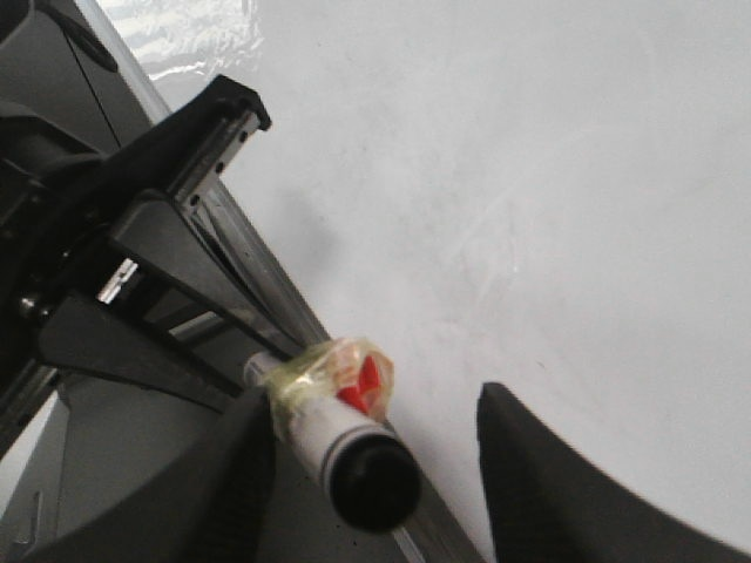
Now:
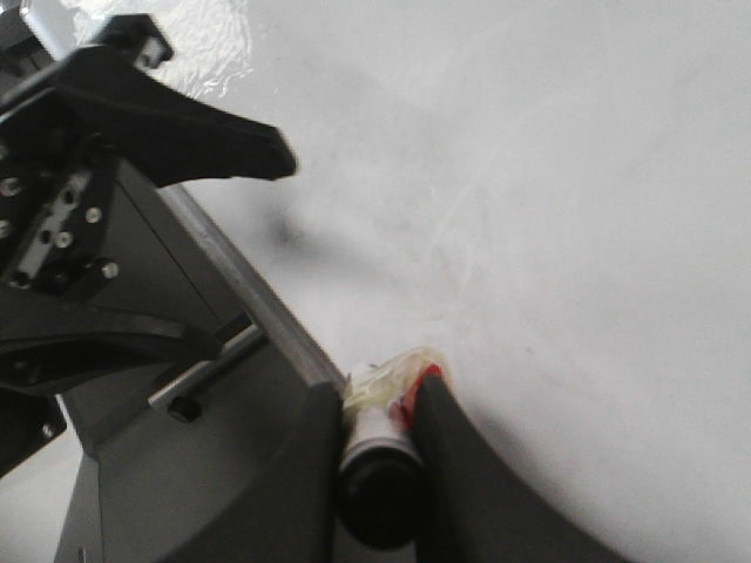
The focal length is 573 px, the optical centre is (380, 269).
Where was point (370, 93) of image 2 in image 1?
[410, 92]
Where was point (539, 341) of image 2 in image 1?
[551, 356]
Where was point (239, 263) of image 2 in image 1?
[251, 238]
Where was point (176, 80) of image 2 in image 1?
[206, 45]
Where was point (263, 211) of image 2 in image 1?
[282, 191]
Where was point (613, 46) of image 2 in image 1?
[662, 87]
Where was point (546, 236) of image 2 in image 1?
[571, 257]
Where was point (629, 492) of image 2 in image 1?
hidden
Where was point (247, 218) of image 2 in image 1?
[264, 195]
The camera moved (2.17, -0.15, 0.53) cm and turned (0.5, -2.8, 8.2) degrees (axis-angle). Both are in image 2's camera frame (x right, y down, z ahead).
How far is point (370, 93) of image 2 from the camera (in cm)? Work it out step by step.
Match in image 1: (410, 92)
Lens distortion: small
Corrected for the turn = (410, 92) rotated by (-0.5, 2.8, -8.2) degrees = (413, 93)
Shift in x = 413 - 370 = 43 px
Pixels from centre = 413 - 380 = 33 px
Depth = (focal length × move right - pixels from centre × move ahead) / shift = (573 × 2.17 - 33 × 0.53) / 43 = (1243.41 - 17.49) / 43 = 1225.92 / 43 = 28.5 cm
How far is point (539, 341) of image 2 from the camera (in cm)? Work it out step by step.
Match in image 1: (551, 356)
Lens distortion: small
Corrected for the turn = (551, 356) rotated by (-0.5, 2.8, -8.2) degrees = (593, 335)
Shift in x = 593 - 539 = 54 px
Pixels from centre = 593 - 380 = 213 px
Depth = (focal length × move right - pixels from centre × move ahead) / shift = (573 × 2.17 - 213 × 0.53) / 54 = (1243.41 - 112.89) / 54 = 1130.52 / 54 = 20.9 cm
